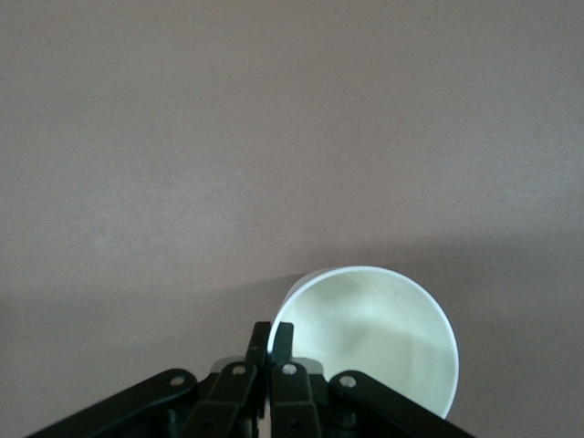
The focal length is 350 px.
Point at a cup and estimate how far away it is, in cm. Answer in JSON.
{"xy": [361, 318], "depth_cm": 21.9}
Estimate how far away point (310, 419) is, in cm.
8.8
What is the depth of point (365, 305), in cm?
21.9
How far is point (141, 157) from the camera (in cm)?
24.3
